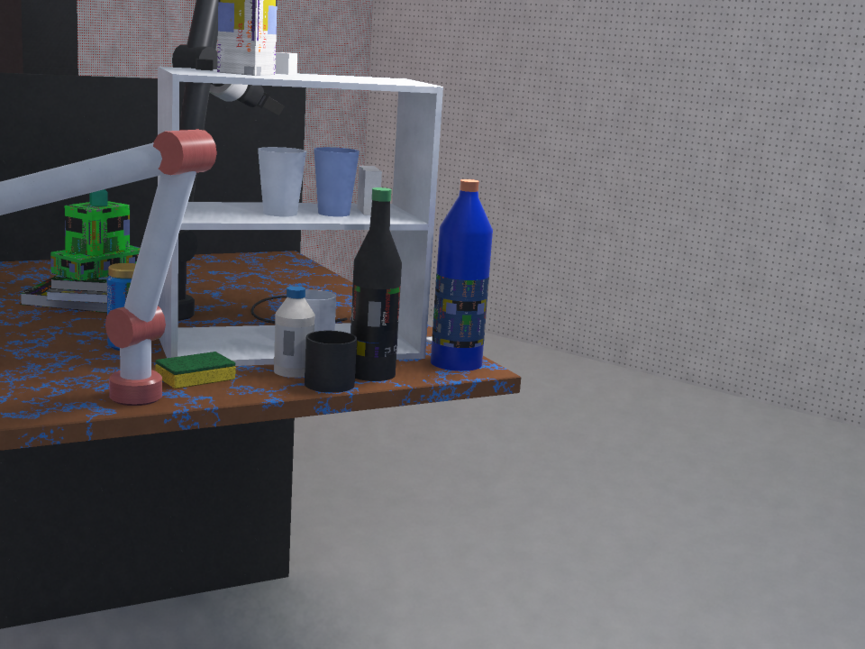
Out of the sponge near (195, 370) and the spot at (550, 167), closest to the camera is the sponge near (195, 370).
distance from the cup near (335, 179) to the block near (286, 63) is roughly 0.21 meters
In this image, the depth of the spot at (709, 187) is roughly 4.65 meters.
The photo places the cup near (335, 179) at a depth of 1.84 meters.
Depth comparison of the block near (286, 63) and the spot at (817, 507): the farther is the spot at (817, 507).
The z-distance from the camera to the spot at (124, 252) is 2.12 meters.
